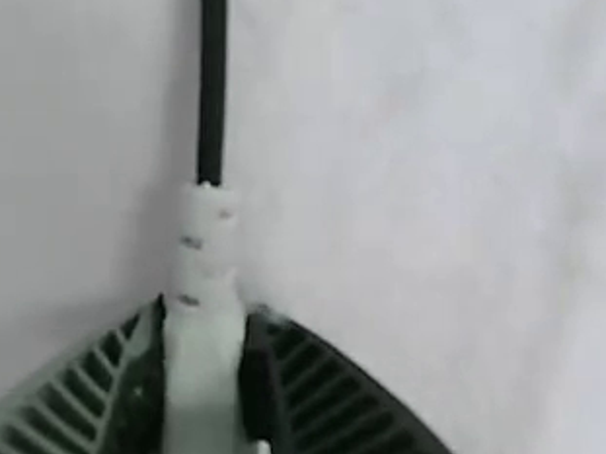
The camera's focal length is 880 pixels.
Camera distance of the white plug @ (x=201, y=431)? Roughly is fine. Roughly 5 inches
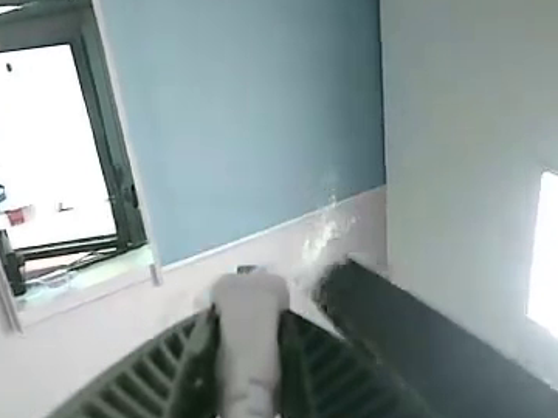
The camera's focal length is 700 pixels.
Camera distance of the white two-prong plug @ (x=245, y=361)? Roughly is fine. Roughly 5 inches
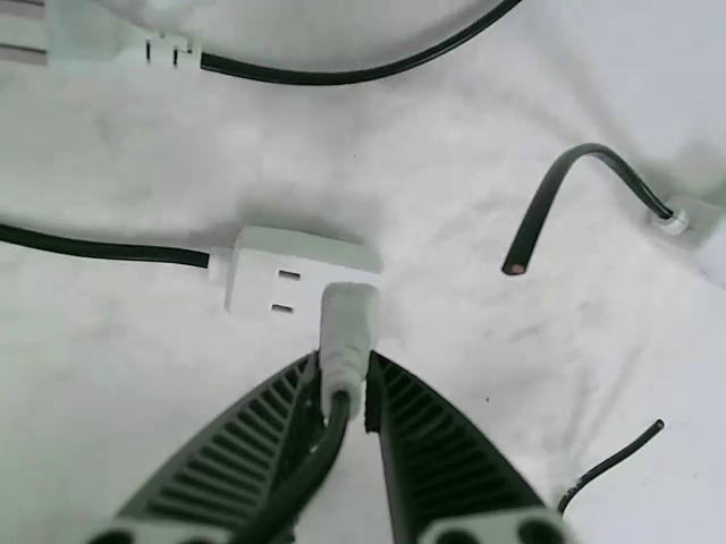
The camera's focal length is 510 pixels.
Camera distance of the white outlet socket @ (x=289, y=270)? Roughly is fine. Roughly 7 inches
